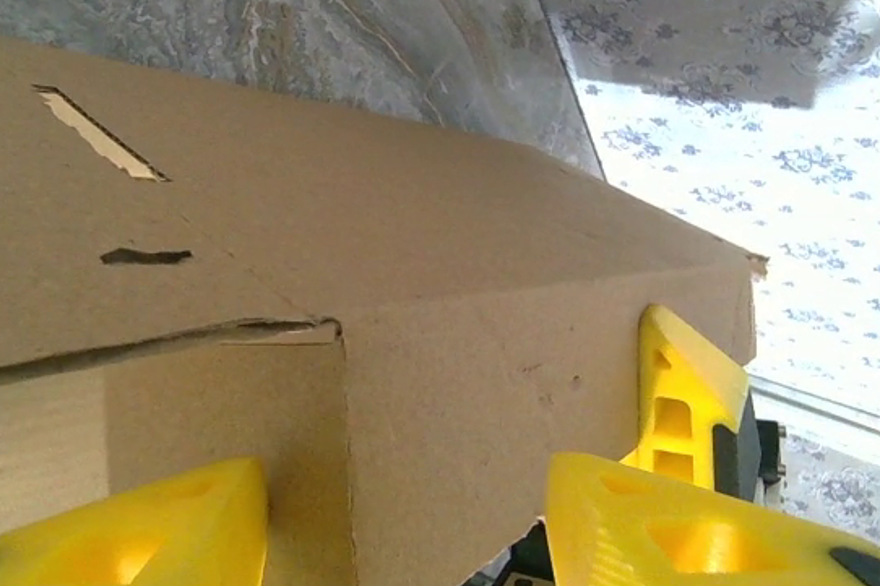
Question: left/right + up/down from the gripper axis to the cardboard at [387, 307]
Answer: left 0.2cm, up 2.0cm

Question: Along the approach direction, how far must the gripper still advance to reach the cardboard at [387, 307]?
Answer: about 1.7cm

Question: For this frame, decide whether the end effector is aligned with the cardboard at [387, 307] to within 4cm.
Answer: yes

